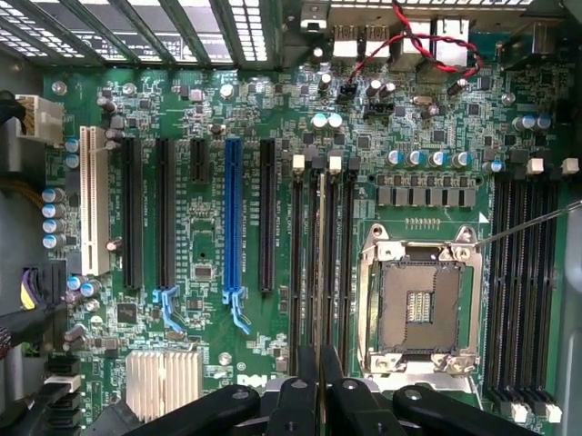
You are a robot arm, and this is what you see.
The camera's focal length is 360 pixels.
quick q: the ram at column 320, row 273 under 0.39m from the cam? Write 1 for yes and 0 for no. 1
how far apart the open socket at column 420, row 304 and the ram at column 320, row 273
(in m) About 0.067m
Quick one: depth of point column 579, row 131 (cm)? About 21.6cm
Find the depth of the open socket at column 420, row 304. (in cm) About 22.5cm
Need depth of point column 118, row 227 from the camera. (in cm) About 22.0cm
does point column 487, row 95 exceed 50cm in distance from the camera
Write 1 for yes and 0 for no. 0
